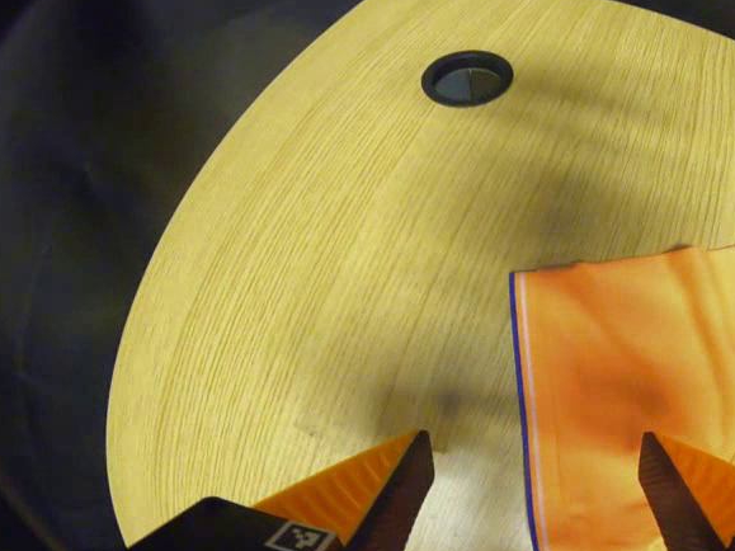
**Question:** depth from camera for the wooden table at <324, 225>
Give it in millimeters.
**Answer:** Close to 210 mm.

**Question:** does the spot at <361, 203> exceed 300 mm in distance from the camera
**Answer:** no

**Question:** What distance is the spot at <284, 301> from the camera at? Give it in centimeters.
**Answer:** Roughly 20.5 cm.

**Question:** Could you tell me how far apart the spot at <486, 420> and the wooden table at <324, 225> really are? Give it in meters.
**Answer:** Around 0.132 m.

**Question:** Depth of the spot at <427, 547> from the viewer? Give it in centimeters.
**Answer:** It's about 14.7 cm away.

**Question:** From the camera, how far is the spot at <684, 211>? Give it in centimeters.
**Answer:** About 14.6 cm from the camera.

